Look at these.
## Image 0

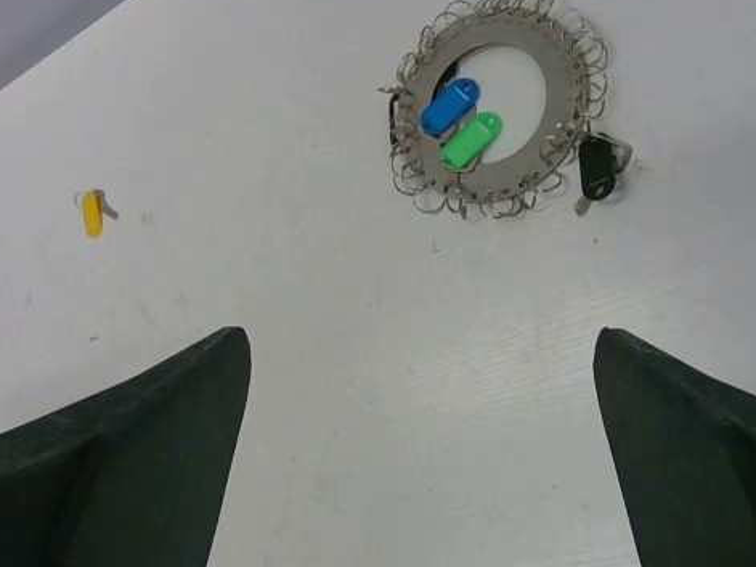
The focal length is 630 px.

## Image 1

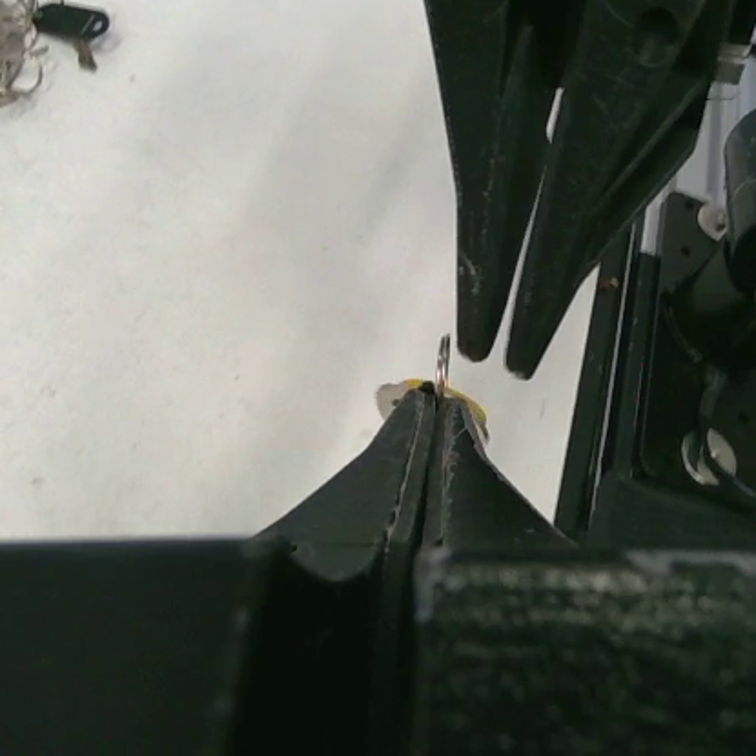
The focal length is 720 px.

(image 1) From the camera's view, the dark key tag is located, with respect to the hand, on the left.
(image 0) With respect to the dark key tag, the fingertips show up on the left side of the frame.
